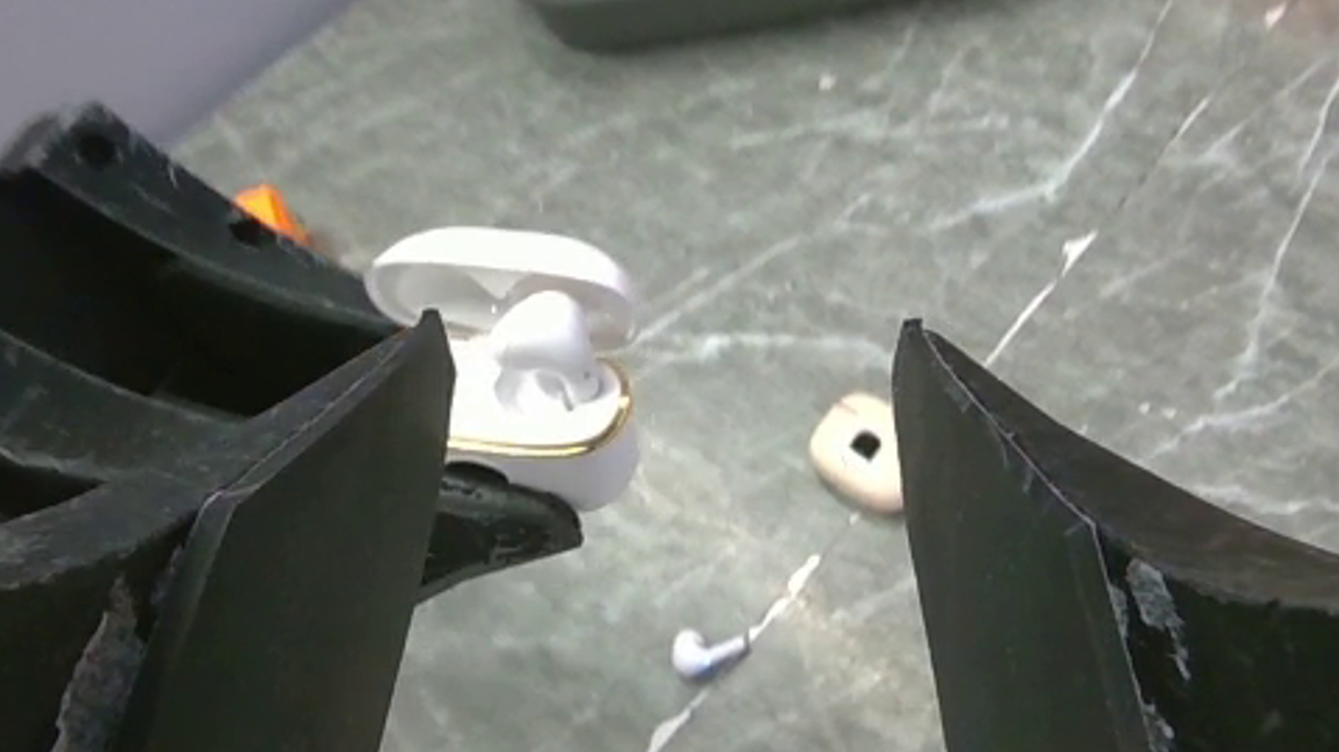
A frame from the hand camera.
Operator: In three-dimensional space, how far apart are the flipped-open lid at (465,272) and the earbud at (538,342)? Reply in plain English.
Robot: 0.8 inches
